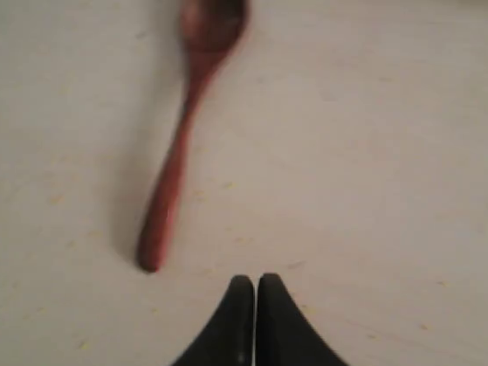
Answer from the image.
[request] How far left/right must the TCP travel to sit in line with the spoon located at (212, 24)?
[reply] left: 2.4 centimeters
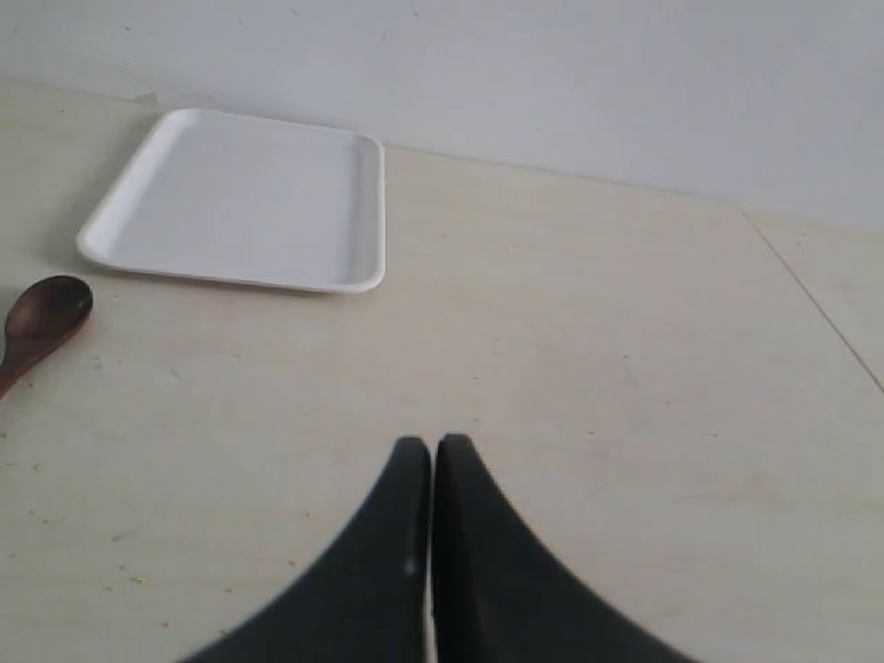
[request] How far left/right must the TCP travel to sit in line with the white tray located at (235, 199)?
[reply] left: 15.2 centimeters
